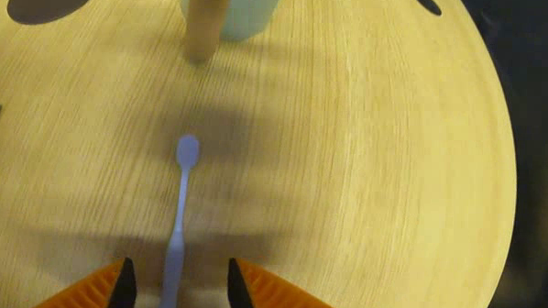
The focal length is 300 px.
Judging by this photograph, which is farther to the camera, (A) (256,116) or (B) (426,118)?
(B) (426,118)

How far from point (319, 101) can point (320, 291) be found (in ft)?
0.476

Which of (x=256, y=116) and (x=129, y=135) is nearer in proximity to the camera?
(x=129, y=135)

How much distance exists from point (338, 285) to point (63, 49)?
0.267 metres

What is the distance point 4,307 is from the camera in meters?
0.098

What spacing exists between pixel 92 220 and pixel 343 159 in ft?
0.540

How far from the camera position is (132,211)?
0.479ft

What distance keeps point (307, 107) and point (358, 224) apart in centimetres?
9.6

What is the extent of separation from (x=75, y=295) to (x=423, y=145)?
266mm

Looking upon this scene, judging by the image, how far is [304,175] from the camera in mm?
187

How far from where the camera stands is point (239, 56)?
0.198 m

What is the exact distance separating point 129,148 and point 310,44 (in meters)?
0.166

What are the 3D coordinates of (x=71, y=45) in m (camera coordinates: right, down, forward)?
(-0.138, -0.090, 0.158)

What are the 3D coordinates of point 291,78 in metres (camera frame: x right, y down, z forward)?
(0.015, -0.061, 0.206)

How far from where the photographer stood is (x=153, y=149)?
0.160 metres

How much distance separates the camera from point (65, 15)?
16.3cm

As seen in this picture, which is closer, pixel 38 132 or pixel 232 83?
pixel 38 132

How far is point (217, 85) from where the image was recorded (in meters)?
0.185

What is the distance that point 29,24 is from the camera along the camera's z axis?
0.492ft

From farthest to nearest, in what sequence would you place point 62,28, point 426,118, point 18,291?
point 426,118, point 62,28, point 18,291

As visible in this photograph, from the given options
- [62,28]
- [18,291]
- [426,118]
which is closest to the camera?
[18,291]

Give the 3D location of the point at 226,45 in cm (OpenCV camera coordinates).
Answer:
(-3.0, -8.9, 19.8)

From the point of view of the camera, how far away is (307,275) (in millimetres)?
170
